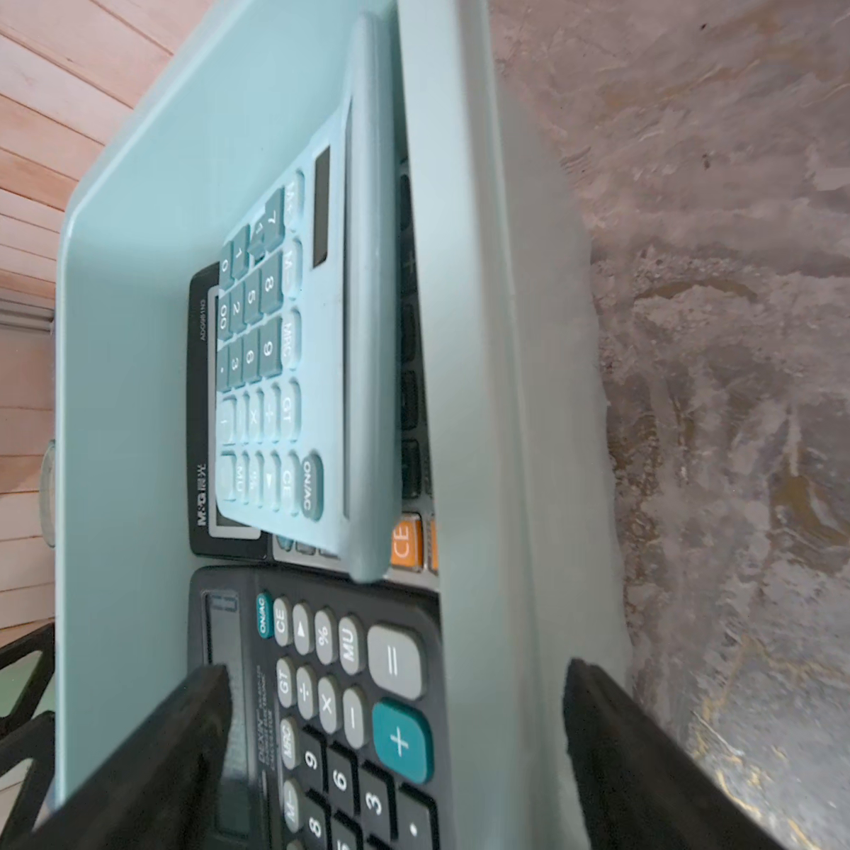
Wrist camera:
Would the tool's pointing direction hit within 30 millimeters of the black calculator at [336, 774]?
no
Is the pale teal storage box at [227, 116] sitting left or right of the fingertips?
left
Vertically, in the tool's frame, how far is it from the tool tip's line to the pale teal storage box at [227, 116] (mm)?
up by 101 millimeters
Need depth of the black calculator at [336, 774] from the camera. I need it in mm.
158 millimeters
